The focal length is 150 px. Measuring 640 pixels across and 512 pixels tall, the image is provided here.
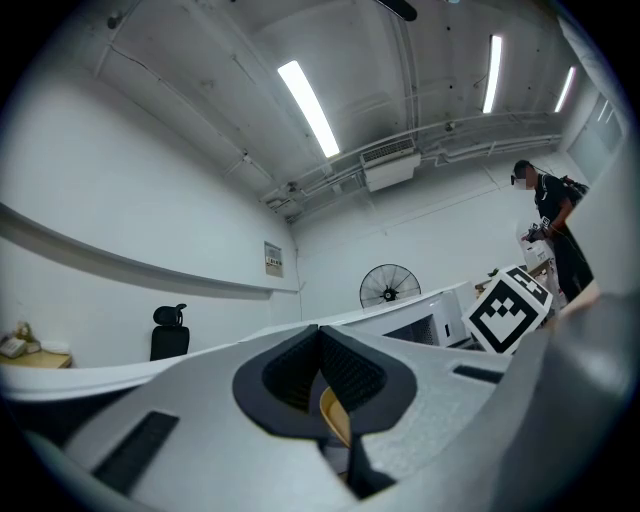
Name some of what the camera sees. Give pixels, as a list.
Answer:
- person [552, 216]

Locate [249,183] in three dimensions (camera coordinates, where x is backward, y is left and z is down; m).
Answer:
(-2.338, 1.218, -1.212)

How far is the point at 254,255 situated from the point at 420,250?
2734 mm

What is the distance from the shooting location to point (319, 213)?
3.357 m

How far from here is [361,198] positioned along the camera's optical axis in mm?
3023

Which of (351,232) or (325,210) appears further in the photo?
(325,210)

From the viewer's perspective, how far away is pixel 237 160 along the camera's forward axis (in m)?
1.802

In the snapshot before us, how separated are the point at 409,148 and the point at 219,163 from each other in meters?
2.976

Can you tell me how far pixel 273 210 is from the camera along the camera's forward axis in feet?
9.852

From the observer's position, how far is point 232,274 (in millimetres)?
1683

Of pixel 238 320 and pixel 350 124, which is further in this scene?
pixel 350 124

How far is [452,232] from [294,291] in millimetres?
3152

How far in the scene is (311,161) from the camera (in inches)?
96.22

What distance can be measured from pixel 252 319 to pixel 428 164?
438.1 cm

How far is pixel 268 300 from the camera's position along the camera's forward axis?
7.659 ft

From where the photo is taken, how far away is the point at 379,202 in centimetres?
284.1

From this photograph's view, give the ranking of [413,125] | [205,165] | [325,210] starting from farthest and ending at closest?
[325,210], [413,125], [205,165]

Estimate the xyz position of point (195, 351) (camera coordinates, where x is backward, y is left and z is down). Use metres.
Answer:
(-1.065, 1.220, 0.970)
